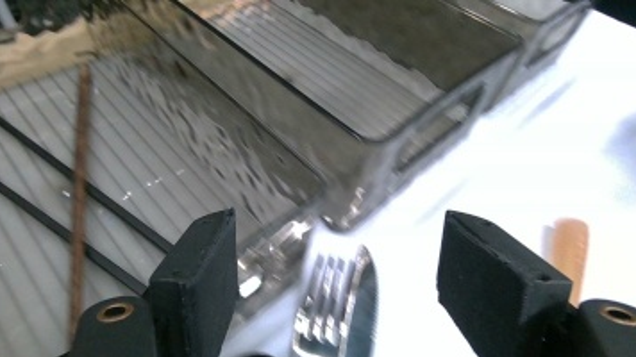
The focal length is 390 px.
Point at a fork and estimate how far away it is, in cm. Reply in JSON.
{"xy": [326, 311], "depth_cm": 20.3}
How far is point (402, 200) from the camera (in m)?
0.252
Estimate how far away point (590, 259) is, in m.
0.244
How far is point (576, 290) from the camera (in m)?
0.219
